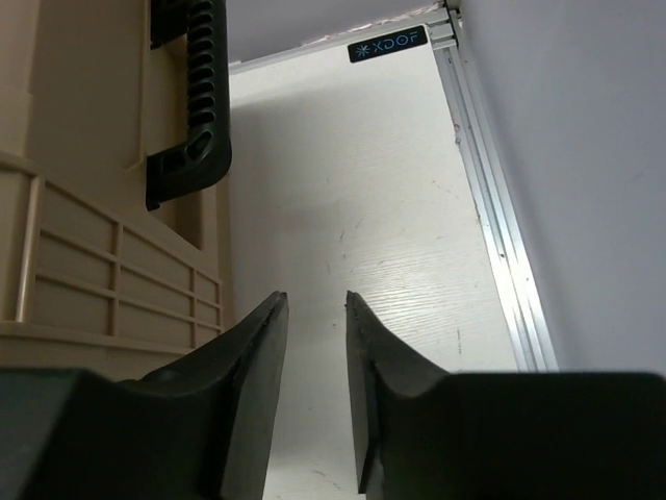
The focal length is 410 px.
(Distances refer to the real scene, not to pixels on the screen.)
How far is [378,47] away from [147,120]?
0.440 meters

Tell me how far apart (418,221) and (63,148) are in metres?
0.399

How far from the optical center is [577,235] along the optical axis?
1.200ft

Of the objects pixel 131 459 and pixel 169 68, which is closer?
pixel 131 459

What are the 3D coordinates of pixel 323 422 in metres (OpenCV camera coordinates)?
(-0.011, 0.187, 0.457)

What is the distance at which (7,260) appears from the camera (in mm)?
124

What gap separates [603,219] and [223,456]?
0.348 metres

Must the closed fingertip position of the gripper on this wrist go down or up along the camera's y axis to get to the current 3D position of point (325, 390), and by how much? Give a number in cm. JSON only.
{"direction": "down", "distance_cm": 13.6}

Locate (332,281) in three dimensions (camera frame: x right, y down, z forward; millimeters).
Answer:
(-1, 31, 498)

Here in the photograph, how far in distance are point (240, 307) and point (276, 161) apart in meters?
0.203

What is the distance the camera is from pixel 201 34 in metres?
0.240

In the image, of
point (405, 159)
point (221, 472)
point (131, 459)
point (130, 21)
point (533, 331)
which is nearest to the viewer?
point (131, 459)

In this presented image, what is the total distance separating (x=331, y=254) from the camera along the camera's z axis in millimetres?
508

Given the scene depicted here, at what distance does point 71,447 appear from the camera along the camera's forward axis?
0.108ft

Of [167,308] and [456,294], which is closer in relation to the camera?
[167,308]

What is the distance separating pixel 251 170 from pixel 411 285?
0.887 ft

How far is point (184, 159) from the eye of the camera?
0.718 feet

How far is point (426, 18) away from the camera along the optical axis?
0.574 metres

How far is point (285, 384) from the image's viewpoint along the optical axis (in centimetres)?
47.7

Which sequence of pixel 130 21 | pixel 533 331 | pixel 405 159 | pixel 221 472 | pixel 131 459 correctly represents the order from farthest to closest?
pixel 405 159 > pixel 533 331 > pixel 130 21 > pixel 221 472 > pixel 131 459

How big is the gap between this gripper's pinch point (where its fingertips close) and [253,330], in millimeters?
47

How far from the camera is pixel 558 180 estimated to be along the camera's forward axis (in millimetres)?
383

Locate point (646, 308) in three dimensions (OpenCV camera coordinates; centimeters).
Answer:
(22.2, 3.7, 28.5)

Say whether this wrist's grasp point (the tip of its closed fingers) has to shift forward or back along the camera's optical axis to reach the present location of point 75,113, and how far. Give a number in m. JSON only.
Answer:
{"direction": "forward", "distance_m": 0.020}

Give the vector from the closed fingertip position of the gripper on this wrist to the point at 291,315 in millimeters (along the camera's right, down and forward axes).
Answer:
(-44, 55, 348)

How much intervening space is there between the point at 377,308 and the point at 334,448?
161 millimetres

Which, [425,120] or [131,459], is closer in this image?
[131,459]
